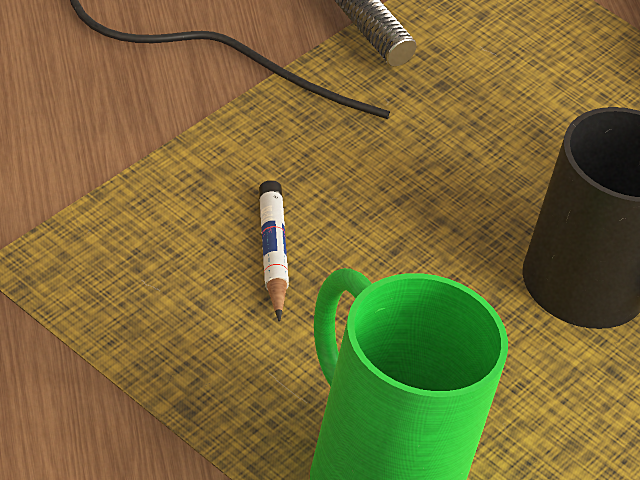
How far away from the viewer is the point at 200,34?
3.945ft

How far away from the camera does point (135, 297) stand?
3.503 ft

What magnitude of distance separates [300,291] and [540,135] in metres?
0.19

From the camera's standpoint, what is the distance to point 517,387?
3.496 ft

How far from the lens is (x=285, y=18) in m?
1.23

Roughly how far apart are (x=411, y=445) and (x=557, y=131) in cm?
31.5

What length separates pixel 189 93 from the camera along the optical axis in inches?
46.28

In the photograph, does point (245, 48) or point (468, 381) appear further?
point (245, 48)

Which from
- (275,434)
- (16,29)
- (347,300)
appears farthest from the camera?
(16,29)

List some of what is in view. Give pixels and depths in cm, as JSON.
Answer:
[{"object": "mug", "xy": [412, 351], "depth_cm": 99.2}]

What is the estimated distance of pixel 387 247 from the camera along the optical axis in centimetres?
111.8

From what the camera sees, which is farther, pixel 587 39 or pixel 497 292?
pixel 587 39

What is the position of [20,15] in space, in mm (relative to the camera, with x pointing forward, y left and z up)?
(1198, 163, 122)

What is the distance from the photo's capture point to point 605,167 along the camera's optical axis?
3.629ft

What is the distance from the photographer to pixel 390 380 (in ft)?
3.00

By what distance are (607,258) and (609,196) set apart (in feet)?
0.13

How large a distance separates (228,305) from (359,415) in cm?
15.6

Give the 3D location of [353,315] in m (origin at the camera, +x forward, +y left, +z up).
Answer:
(0.936, -0.014, -0.032)
